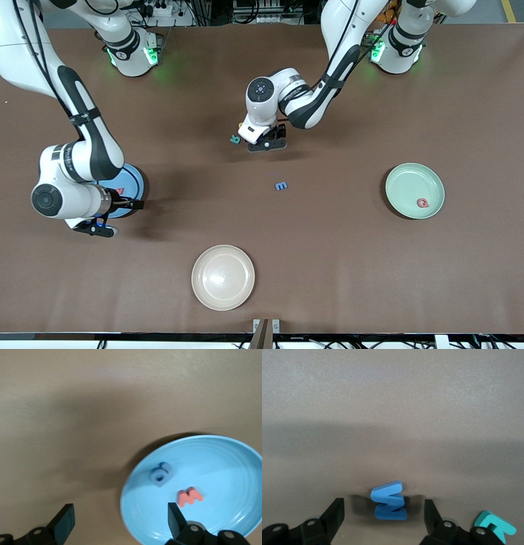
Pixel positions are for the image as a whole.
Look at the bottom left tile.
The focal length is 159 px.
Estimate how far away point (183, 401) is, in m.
0.184
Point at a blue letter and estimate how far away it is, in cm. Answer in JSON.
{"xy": [160, 474], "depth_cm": 21.0}
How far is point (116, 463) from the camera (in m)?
0.213
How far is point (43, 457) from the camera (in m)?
0.210
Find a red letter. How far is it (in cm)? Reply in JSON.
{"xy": [189, 496], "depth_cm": 22.1}
